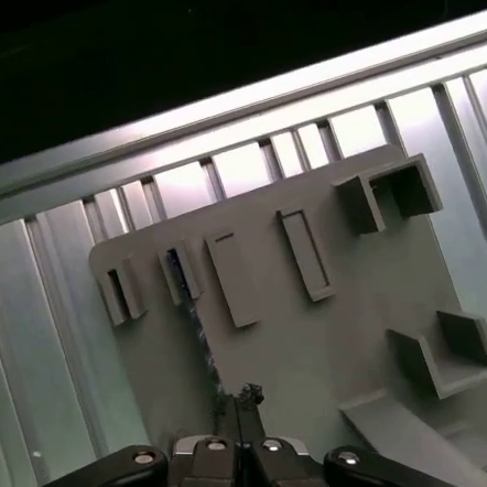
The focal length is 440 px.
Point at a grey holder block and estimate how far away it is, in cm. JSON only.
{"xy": [452, 359], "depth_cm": 25.4}
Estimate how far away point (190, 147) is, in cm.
28.0
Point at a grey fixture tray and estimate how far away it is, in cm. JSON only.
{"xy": [300, 285], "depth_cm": 26.9}
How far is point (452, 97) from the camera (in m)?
0.281
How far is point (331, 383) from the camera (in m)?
0.266
